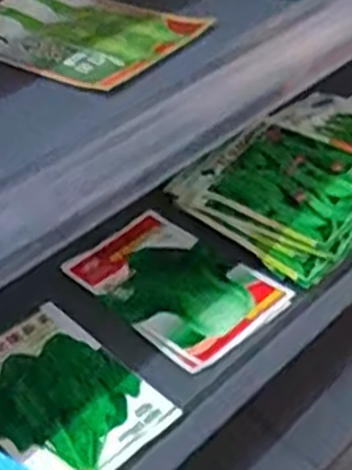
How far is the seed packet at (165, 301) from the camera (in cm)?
79.5
